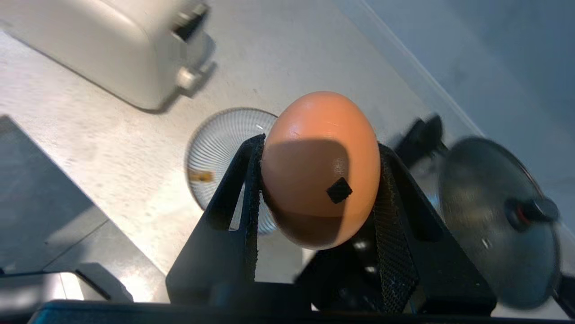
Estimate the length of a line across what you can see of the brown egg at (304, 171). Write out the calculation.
Actual span ≈ 4.5 cm
Edges: (262, 176), (379, 164)
Span in the image = √((379 − 262)² + (176 − 164)²) = 118 px
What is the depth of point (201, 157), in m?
0.388
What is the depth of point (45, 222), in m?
0.569
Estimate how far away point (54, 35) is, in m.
0.309
